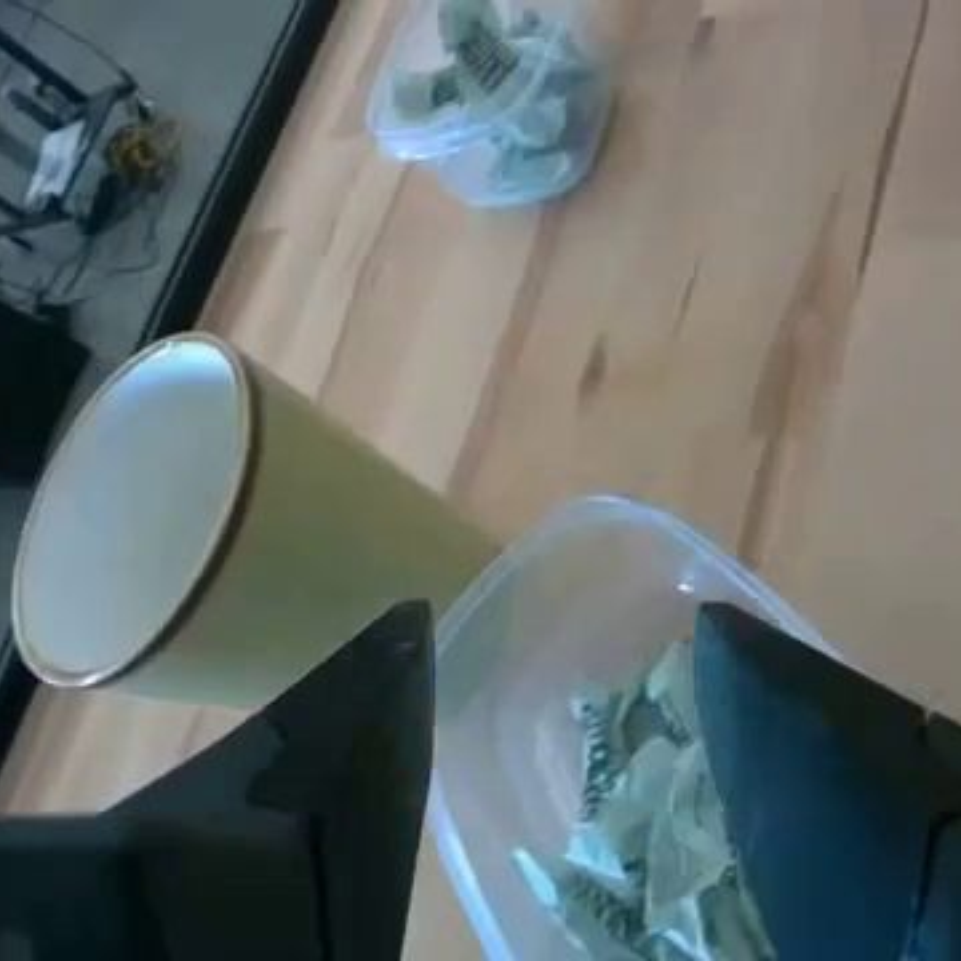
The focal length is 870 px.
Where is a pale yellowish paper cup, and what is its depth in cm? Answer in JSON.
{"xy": [228, 532], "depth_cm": 18.8}
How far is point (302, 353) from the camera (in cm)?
40.6
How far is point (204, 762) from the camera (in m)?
0.066
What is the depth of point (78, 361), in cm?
253.7
